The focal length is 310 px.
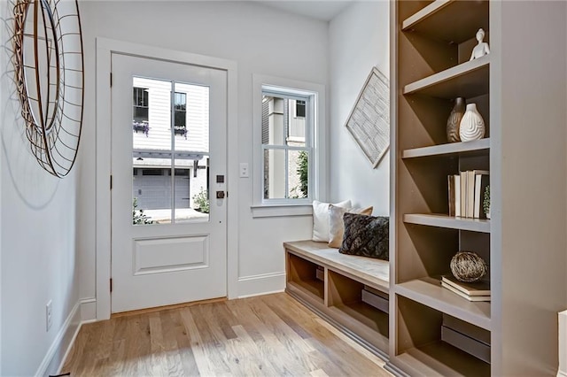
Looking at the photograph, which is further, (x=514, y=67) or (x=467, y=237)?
(x=467, y=237)

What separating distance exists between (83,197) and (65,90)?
2.59 ft

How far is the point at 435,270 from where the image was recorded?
69.3 inches

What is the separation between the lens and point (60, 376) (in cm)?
150

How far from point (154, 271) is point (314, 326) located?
4.22ft

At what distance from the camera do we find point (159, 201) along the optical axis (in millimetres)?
2430

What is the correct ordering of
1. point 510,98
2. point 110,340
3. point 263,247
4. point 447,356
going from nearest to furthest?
point 510,98
point 447,356
point 110,340
point 263,247

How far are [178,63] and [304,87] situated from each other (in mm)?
1146

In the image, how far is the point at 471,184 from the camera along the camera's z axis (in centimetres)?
145

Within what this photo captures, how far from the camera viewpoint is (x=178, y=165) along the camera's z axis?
8.17 ft

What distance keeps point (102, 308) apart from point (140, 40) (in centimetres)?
201

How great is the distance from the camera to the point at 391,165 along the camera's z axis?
1.67 metres

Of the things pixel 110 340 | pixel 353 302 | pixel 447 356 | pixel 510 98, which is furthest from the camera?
pixel 353 302

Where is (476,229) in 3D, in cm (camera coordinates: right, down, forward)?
(82, 17, 132)

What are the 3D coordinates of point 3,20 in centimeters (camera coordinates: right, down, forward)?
(-92, -55, 102)

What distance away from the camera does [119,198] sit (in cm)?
232

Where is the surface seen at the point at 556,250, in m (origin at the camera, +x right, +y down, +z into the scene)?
(1.23, 0.28, 1.40)

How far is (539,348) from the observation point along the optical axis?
4.33 ft

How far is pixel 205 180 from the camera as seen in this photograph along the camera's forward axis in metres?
2.58

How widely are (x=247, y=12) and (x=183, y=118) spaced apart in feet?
3.70

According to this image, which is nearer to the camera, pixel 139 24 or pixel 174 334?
pixel 174 334

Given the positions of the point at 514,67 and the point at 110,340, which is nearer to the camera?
the point at 514,67

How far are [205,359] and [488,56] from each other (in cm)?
198
